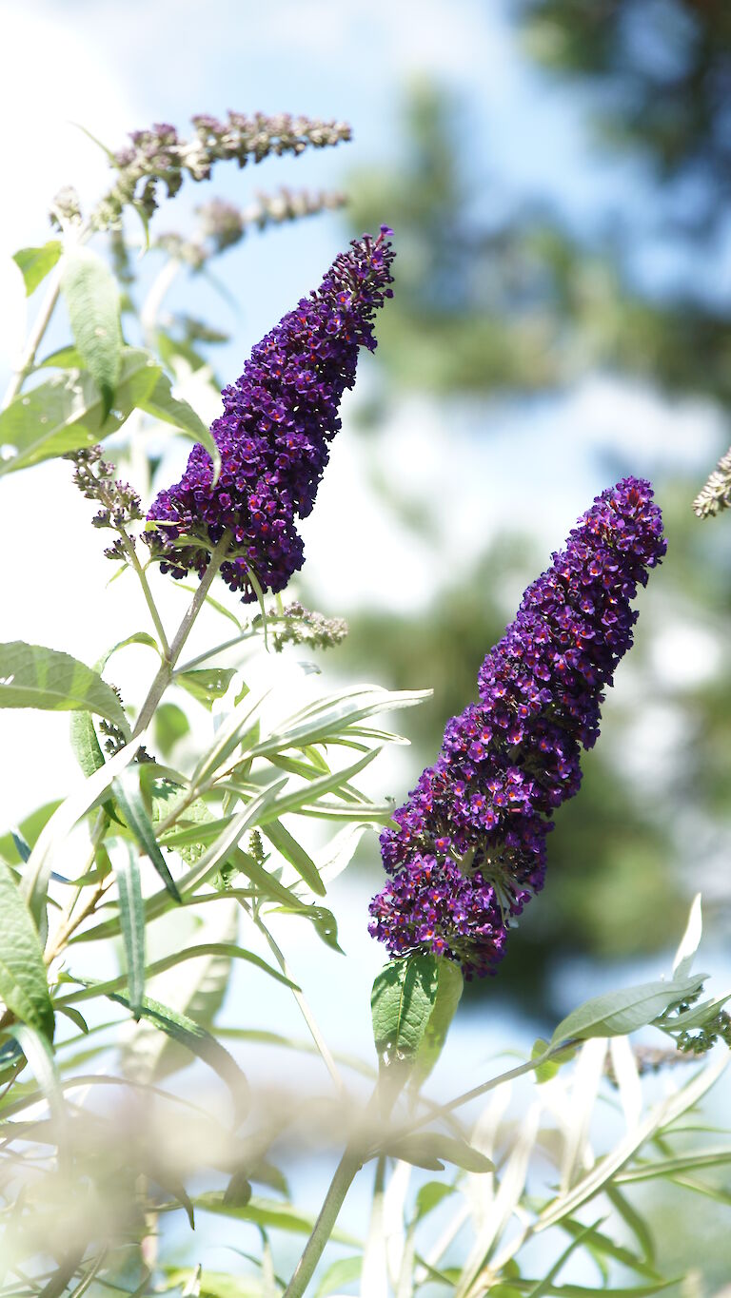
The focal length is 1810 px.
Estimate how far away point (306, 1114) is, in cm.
42.0
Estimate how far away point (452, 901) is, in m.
0.57
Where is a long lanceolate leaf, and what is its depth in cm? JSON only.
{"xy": [202, 864], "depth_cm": 51.1}
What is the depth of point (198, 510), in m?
0.58
